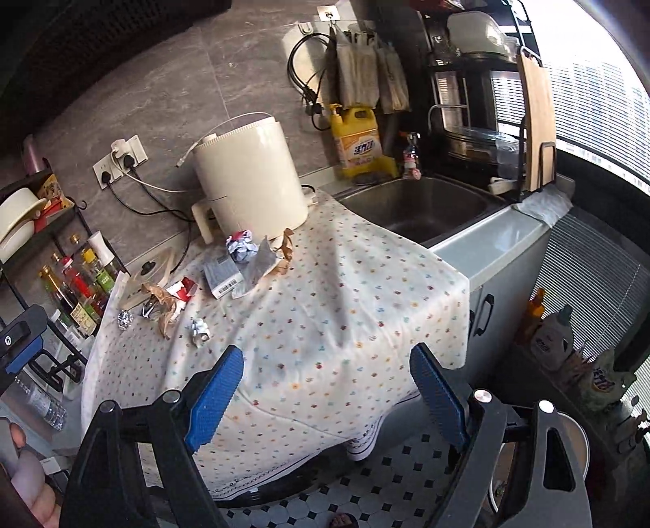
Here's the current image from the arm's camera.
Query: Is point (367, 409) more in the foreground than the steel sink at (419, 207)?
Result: Yes.
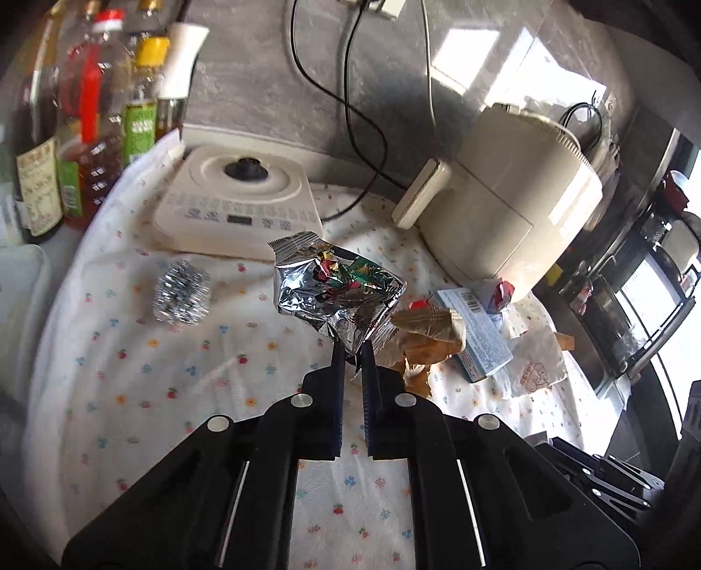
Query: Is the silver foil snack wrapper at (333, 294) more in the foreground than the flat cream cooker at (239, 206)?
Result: Yes.
